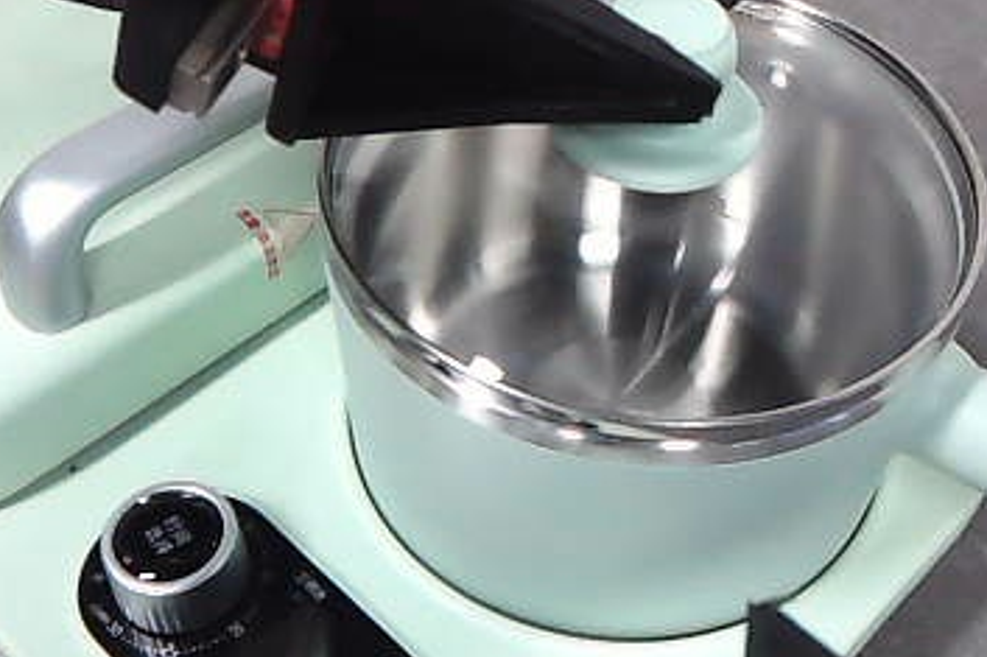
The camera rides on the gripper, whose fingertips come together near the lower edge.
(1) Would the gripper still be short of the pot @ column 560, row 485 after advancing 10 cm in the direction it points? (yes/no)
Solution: Yes
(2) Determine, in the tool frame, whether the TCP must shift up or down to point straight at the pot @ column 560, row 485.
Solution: Down
